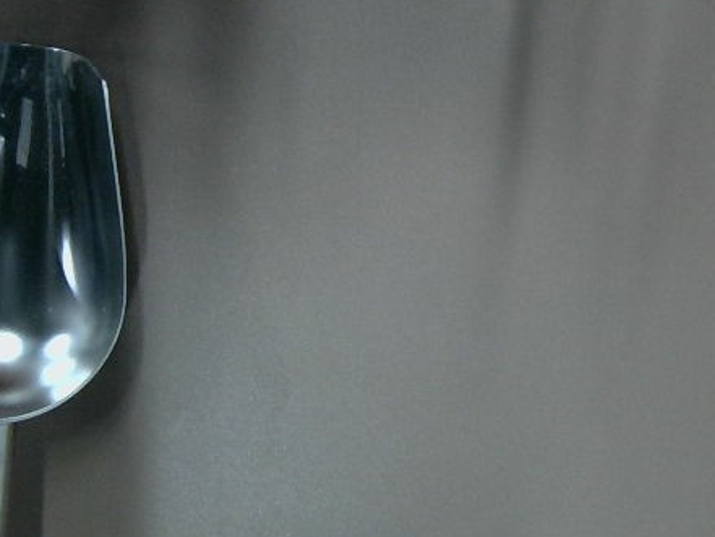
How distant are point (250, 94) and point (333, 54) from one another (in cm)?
3.9

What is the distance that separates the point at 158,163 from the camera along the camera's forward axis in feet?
1.07

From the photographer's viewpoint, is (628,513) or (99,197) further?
(628,513)

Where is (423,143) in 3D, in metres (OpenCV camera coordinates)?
(0.030, -0.055, 0.333)

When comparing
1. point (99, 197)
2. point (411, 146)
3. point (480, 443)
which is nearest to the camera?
point (99, 197)

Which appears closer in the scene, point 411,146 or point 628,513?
point 411,146

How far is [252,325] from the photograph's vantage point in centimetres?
33.7

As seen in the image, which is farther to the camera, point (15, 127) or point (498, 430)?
point (498, 430)

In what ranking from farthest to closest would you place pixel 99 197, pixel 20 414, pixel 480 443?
pixel 480 443, pixel 99 197, pixel 20 414

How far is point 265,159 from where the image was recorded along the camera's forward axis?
1.078 ft

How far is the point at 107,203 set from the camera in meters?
0.31

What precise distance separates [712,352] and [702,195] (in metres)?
0.08

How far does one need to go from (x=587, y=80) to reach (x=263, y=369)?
0.641ft

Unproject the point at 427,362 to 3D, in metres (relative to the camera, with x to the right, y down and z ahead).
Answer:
(0.032, 0.044, 0.347)

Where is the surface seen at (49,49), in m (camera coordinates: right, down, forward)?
(-0.123, -0.088, 0.310)

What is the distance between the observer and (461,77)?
331 millimetres

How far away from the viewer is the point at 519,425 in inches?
13.96

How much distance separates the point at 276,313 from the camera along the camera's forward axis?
0.34m

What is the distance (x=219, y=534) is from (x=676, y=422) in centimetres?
22.8

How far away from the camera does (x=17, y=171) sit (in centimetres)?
30.6

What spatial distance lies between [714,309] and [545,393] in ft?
0.30

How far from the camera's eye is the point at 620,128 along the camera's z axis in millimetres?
339

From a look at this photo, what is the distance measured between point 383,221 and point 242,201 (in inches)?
2.46
